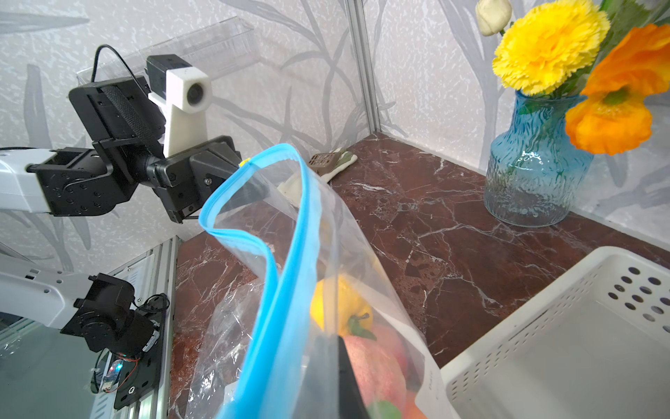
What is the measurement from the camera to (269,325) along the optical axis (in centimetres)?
6.6

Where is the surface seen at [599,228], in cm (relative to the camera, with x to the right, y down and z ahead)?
(42.0, 2.5, 36.1)

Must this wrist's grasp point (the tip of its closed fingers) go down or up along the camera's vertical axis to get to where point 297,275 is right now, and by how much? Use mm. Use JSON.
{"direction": "up", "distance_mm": 31}

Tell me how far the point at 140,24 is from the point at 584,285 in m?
0.847

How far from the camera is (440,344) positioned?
0.317m

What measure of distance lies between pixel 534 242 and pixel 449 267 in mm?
138

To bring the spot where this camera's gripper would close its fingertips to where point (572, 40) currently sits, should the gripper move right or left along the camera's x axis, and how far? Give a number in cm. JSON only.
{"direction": "right", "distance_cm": 20.9}

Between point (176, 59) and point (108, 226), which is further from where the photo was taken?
point (108, 226)

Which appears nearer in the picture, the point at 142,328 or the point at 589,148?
the point at 589,148

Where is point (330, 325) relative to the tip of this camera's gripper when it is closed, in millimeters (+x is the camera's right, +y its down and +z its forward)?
(0, -17, -22)

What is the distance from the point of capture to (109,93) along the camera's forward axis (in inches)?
9.39

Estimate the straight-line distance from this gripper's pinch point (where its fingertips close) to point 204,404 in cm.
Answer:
38.5

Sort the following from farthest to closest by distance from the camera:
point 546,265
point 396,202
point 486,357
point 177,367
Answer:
1. point 396,202
2. point 177,367
3. point 546,265
4. point 486,357

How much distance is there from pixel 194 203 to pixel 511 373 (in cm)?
40.7

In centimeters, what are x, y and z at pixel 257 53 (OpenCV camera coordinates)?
(-17.9, -37.7, 60.3)

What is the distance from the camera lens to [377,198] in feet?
1.837

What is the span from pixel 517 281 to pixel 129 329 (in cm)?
63.4

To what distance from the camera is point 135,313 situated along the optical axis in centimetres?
43.2

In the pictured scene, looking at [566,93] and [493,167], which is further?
[493,167]

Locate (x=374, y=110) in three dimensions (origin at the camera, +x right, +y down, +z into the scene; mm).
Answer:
(160, -315, 789)

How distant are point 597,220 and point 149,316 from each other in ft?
2.756

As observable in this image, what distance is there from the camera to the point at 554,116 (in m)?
0.304

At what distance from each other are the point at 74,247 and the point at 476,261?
93.7 cm

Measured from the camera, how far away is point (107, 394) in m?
0.405

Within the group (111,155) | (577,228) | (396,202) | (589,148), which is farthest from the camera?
(396,202)

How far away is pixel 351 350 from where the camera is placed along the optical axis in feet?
0.393

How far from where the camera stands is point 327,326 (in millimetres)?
74
